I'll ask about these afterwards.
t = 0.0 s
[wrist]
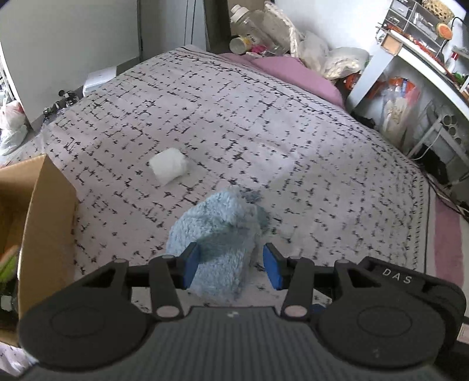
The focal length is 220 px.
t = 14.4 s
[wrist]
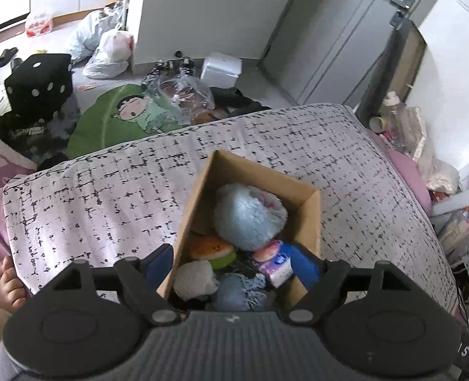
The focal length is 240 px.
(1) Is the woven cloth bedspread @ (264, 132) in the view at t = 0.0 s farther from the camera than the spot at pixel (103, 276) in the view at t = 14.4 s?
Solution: yes
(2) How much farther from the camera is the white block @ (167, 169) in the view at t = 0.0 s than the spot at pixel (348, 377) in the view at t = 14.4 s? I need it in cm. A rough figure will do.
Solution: 23 centimetres
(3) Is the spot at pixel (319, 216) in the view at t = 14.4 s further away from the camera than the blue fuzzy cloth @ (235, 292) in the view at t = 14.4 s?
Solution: yes
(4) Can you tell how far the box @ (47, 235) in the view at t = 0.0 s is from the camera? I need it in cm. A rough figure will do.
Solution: ~15 centimetres
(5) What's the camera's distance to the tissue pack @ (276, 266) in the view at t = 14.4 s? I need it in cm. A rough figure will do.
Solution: ~26 centimetres
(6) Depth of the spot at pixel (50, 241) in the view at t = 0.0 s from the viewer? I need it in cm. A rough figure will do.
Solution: ~16 centimetres
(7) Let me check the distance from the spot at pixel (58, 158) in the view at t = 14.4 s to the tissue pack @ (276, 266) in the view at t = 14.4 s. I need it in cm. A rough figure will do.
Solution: ~90 centimetres
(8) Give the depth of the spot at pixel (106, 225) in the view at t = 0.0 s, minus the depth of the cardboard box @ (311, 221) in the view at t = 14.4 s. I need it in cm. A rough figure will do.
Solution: -5 centimetres
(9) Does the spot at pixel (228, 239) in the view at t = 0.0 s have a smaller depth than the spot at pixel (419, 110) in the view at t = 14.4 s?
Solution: yes
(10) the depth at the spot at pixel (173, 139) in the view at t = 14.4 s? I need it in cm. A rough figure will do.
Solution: ~38 centimetres
